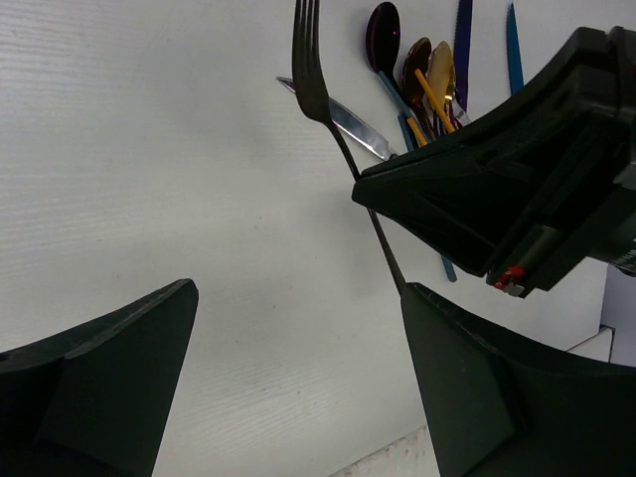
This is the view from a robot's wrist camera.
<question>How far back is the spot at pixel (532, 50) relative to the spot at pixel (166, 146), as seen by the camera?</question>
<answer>The spot at pixel (532, 50) is farther by 6.6 inches.</answer>
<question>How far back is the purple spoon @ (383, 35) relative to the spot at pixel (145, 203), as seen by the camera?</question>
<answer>The purple spoon @ (383, 35) is farther by 1.8 inches.</answer>
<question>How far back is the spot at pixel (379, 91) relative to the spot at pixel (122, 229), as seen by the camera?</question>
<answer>The spot at pixel (379, 91) is farther by 3.2 inches.</answer>
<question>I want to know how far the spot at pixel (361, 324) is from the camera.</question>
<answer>Maybe 14.4 inches.</answer>
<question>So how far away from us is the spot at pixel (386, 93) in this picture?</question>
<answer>It's about 13.0 inches away.</answer>
